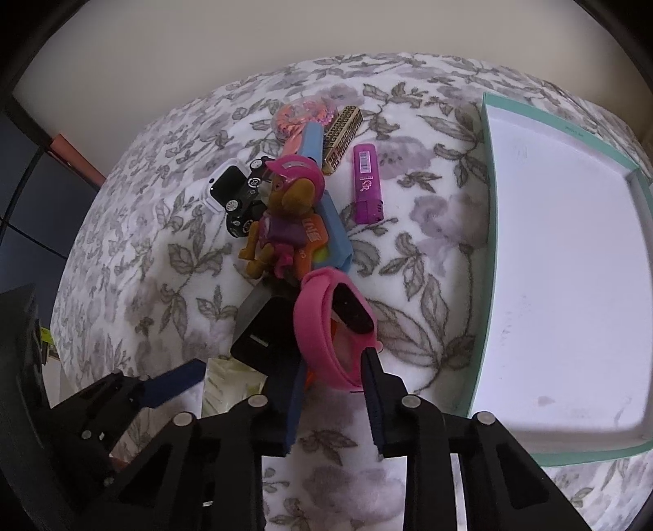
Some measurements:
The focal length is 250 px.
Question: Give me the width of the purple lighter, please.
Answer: 2.0 centimetres.

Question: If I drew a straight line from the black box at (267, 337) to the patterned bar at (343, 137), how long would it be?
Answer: 18.0 centimetres.

